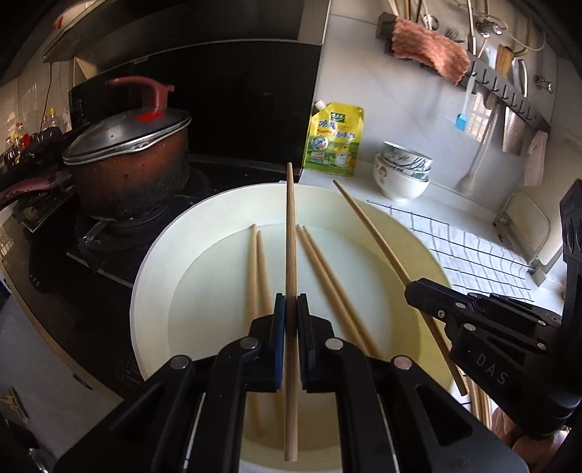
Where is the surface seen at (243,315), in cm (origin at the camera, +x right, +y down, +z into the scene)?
(-4.4, 6.6, 19.5)

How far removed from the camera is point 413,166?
37.4cm

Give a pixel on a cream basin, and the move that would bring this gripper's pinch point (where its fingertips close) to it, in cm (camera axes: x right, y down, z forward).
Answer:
(153, 277), offset (-11.6, -0.7, 3.1)

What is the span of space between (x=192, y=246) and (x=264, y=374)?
190mm

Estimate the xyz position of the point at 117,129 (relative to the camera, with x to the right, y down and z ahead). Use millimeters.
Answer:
(-192, -127, 166)

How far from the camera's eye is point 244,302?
0.675ft

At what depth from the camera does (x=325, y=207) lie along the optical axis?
0.284m

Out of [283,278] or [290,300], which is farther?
[283,278]

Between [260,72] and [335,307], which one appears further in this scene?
[260,72]

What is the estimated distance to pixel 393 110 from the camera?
0.417m

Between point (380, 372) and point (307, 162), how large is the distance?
0.498 m

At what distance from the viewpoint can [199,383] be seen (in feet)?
0.203

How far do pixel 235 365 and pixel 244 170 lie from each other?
0.458 metres

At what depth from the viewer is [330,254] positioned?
0.885 feet

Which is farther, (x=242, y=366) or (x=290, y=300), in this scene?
(x=290, y=300)

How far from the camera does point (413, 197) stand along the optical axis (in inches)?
17.09

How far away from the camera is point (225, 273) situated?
0.749 ft

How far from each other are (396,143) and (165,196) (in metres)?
0.511
